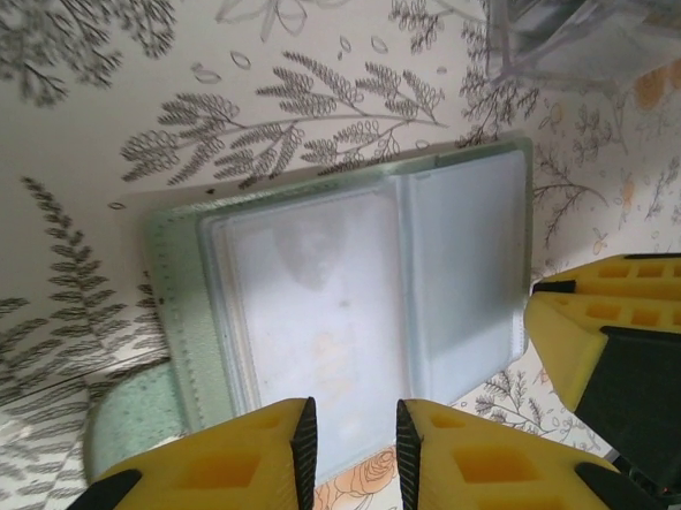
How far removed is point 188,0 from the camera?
0.11 m

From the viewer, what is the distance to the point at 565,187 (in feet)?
0.72

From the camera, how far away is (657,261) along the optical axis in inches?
6.38

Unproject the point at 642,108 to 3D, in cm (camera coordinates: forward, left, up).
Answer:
(25.2, -17.3, 8.4)

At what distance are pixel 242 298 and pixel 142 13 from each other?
0.249 feet

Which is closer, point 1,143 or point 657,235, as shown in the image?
point 1,143

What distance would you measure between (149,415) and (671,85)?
327mm

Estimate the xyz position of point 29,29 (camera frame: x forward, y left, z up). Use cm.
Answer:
(9.3, 6.4, 4.6)

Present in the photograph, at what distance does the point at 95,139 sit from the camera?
0.10 meters

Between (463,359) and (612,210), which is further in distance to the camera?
(612,210)

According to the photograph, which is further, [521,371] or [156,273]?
[521,371]

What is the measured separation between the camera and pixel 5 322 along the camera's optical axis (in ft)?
0.33

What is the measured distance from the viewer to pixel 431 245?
0.549ft

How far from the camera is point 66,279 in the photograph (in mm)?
105

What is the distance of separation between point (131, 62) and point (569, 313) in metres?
0.15

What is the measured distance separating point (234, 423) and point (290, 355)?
0.07 metres

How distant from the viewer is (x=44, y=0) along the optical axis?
0.306 ft
